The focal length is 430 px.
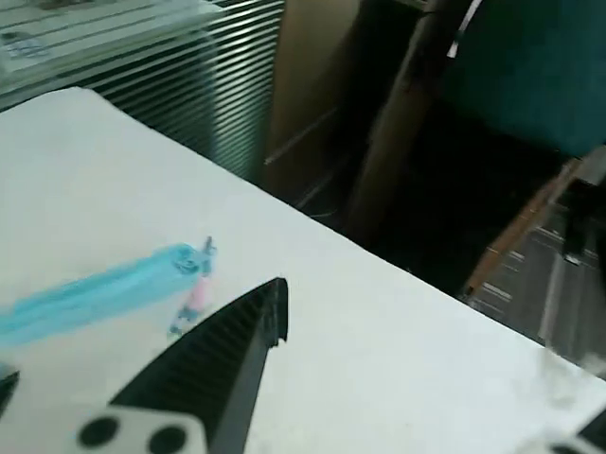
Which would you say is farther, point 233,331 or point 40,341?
point 40,341

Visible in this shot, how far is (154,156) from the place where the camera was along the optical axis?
0.616 m

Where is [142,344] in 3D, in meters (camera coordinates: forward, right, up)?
(0.423, -0.168, -0.116)

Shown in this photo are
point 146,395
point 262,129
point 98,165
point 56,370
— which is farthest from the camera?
point 262,129

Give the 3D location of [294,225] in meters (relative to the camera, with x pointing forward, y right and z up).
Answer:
(0.574, -0.024, 0.002)

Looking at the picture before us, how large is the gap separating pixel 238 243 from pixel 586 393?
438mm

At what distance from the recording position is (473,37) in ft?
2.880

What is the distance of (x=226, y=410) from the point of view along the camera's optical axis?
0.278ft

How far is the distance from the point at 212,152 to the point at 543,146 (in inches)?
33.62

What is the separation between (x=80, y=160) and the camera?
1.908 ft

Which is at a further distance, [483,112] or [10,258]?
[483,112]

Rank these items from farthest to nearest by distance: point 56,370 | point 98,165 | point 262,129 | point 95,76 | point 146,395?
point 262,129, point 95,76, point 98,165, point 56,370, point 146,395

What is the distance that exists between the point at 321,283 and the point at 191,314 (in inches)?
6.07

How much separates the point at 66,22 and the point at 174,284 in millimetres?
554

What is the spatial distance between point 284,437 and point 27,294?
293 millimetres

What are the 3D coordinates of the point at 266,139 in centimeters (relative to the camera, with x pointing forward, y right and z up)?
(147.7, -16.1, 30.4)

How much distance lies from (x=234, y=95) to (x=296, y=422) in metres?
1.002

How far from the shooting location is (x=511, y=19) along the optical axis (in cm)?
81.1

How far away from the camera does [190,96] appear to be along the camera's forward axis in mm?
1065

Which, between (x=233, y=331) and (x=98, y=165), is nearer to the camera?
(x=233, y=331)

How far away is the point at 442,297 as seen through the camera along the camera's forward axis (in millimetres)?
537

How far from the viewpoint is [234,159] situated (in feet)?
4.444

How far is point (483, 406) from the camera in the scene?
0.448m
